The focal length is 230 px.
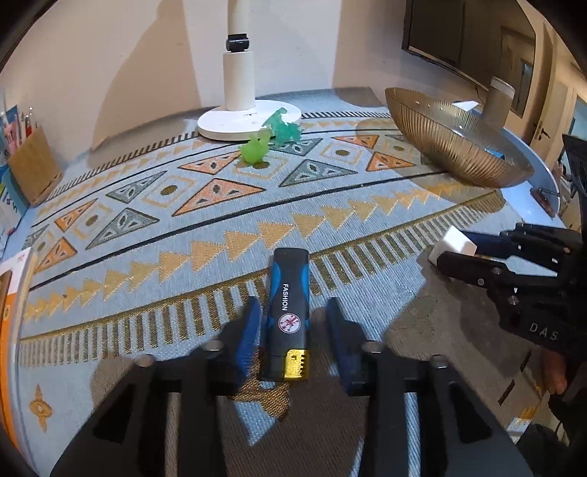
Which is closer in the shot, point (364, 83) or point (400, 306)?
point (400, 306)

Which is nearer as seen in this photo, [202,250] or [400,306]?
[400,306]

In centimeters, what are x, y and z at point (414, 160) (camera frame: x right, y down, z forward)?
(16.5, -10.7, 26.4)

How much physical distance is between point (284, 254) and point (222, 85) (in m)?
0.365

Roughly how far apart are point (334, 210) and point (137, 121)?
1.277ft

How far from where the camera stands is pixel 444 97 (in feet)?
1.614

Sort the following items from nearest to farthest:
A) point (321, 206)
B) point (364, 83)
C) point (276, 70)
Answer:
point (321, 206) → point (276, 70) → point (364, 83)

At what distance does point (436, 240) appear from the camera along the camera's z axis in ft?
0.552

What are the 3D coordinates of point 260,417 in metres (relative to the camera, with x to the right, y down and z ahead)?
(-0.016, 0.089, 0.086)

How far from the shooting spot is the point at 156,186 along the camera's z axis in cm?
20.4

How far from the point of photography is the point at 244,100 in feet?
0.984

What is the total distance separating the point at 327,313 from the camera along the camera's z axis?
0.348 feet

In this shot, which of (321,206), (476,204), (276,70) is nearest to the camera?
(321,206)

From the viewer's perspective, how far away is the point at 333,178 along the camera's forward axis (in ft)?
0.708

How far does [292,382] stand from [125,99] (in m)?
0.463

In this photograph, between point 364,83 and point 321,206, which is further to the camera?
point 364,83

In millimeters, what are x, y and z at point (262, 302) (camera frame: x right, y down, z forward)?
(-18, 38, 130)

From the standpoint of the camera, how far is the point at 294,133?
25.6 cm

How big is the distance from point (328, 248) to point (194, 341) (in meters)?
0.107

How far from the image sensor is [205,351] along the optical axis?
74 mm

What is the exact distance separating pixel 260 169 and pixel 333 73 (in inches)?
13.32

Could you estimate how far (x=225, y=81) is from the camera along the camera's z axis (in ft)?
0.908

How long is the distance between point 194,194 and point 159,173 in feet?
0.252
